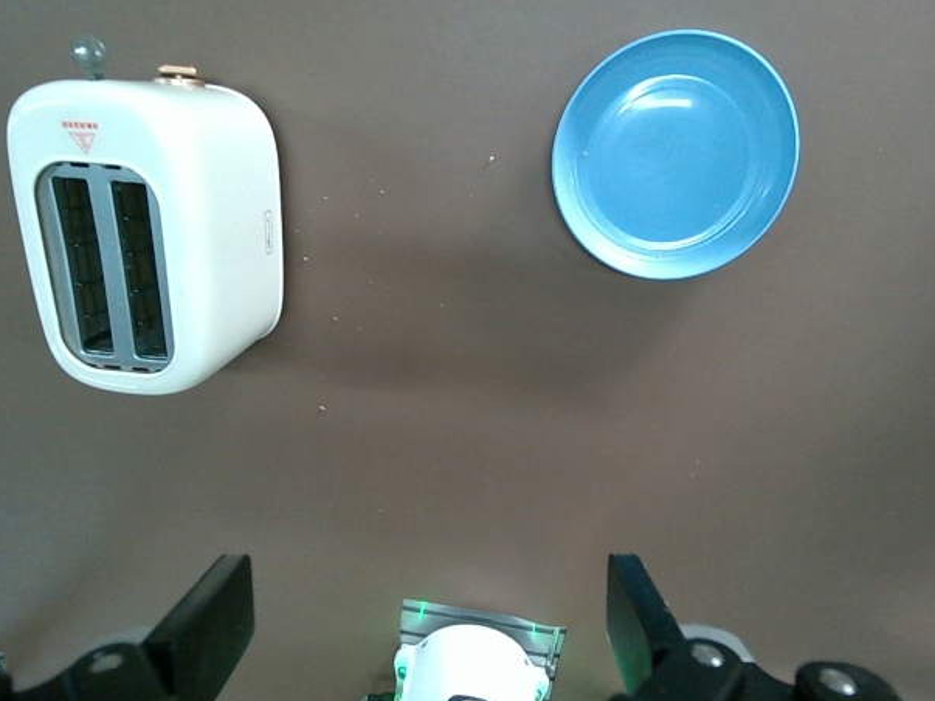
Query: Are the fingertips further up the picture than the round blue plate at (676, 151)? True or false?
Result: False.
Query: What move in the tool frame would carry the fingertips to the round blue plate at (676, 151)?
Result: You'd move 184 millimetres to the right, 191 millimetres up and 361 millimetres forward.
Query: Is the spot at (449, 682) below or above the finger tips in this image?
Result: In the image, the spot at (449, 682) is below the finger tips.
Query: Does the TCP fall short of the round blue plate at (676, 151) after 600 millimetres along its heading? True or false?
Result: false
